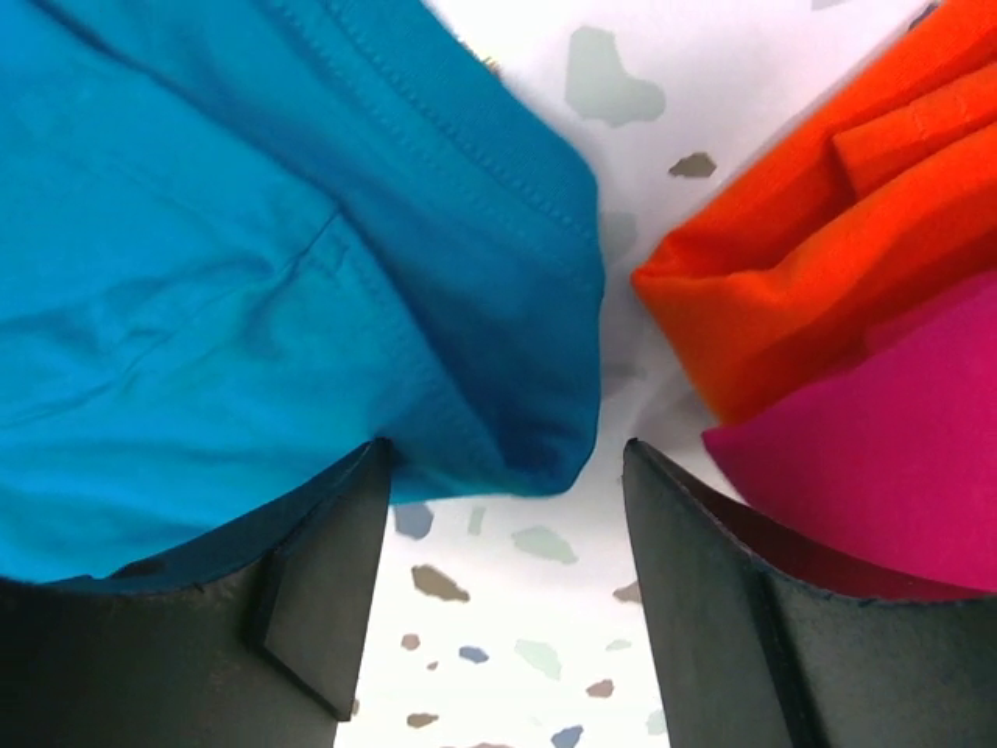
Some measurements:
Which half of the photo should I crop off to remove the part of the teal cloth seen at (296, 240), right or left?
left
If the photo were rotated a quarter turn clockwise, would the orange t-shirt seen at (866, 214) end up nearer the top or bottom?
bottom
